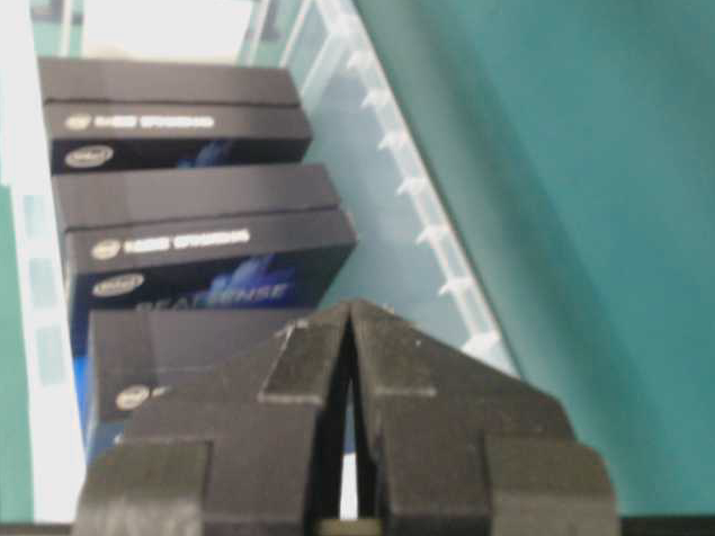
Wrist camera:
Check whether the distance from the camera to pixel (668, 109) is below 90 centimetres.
Yes

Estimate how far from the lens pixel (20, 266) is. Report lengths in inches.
11 inches

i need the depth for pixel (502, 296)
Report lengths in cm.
54 centimetres

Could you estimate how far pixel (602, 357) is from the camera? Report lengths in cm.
46 centimetres

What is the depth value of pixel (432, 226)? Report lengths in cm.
36 centimetres

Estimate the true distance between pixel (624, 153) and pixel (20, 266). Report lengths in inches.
14 inches

